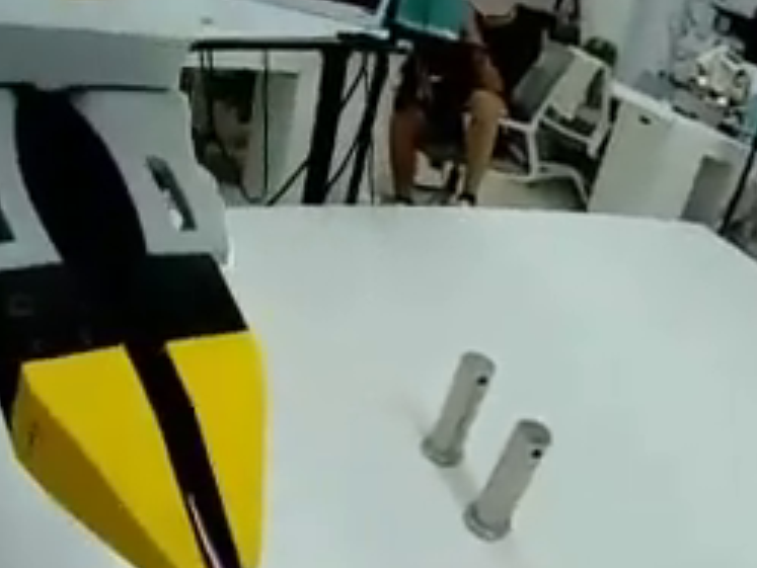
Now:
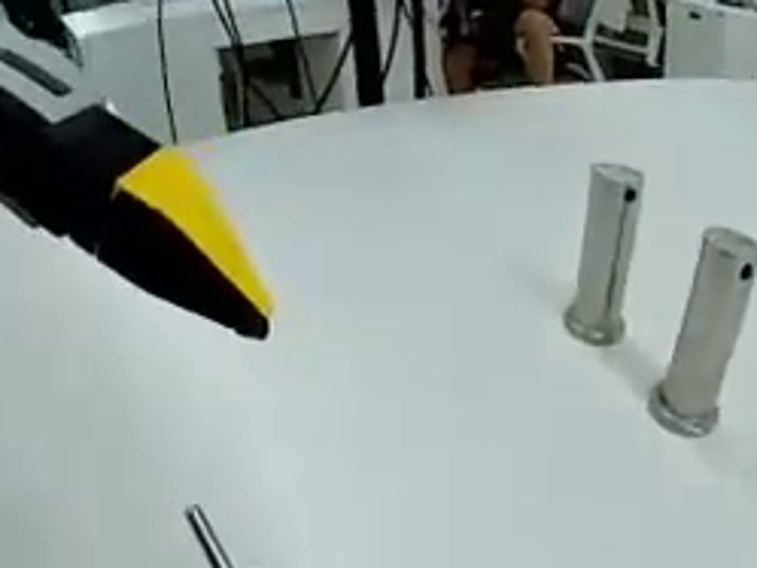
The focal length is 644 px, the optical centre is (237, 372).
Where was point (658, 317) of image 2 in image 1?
[484, 458]
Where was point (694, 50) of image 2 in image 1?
[635, 151]
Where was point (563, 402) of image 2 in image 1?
[407, 502]
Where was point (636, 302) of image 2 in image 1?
[474, 442]
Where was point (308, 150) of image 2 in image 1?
[272, 247]
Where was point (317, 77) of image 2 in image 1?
[269, 109]
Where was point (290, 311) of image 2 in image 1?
hidden
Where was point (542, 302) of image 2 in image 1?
[410, 425]
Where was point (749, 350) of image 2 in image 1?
[551, 485]
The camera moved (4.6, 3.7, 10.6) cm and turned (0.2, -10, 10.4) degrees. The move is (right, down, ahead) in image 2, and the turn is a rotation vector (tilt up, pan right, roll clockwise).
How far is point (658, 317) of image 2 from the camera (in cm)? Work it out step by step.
In image 1: (484, 458)
Lens distortion: too large to triangulate
Estimated depth ≈ 22.1 cm
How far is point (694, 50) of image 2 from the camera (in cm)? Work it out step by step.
In image 1: (635, 151)
Lens distortion: too large to triangulate
Estimated depth ≈ 228.0 cm
